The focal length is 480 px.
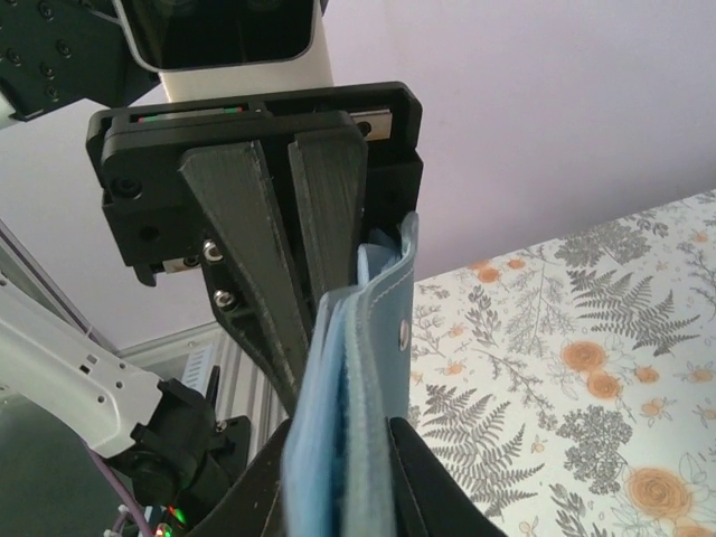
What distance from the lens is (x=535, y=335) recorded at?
0.537 m

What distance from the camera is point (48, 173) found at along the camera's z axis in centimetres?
59.5

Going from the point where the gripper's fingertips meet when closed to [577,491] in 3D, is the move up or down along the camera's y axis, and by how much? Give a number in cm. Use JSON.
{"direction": "down", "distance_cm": 14.8}

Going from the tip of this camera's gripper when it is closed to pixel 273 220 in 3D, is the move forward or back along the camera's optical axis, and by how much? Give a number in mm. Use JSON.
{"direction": "forward", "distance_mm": 24}

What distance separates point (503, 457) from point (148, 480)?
1.027 feet

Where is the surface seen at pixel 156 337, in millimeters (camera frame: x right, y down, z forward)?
(-327, 111, 762)

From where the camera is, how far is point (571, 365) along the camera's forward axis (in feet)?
1.612

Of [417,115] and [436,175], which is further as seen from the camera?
[436,175]

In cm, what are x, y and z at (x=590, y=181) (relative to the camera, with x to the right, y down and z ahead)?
(31.3, -11.7, 65.9)

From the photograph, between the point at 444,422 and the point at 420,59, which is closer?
the point at 444,422

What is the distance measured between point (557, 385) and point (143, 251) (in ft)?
1.453

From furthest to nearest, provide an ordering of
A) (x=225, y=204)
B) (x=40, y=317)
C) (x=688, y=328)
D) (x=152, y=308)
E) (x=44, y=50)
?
(x=152, y=308), (x=688, y=328), (x=40, y=317), (x=44, y=50), (x=225, y=204)

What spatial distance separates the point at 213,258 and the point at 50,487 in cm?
61.5

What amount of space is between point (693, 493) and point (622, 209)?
0.426 m

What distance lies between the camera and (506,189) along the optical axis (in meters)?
0.656

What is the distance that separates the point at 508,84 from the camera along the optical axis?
22.69 inches

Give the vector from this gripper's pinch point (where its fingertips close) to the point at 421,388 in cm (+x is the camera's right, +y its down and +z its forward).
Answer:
(7.0, 9.7, 43.3)

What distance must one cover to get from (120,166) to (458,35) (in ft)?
1.668

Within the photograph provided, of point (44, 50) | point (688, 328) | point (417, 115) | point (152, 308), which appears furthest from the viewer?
point (152, 308)

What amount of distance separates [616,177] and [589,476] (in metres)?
0.421

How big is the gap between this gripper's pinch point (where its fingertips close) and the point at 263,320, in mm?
35

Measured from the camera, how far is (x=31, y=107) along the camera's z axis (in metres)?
0.209

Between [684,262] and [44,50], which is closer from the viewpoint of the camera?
[44,50]

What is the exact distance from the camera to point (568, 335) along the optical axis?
522mm

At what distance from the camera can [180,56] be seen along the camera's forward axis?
12.7cm

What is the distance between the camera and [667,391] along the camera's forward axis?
0.439m

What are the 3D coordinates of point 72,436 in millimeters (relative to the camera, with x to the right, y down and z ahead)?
(-392, 231, 638)
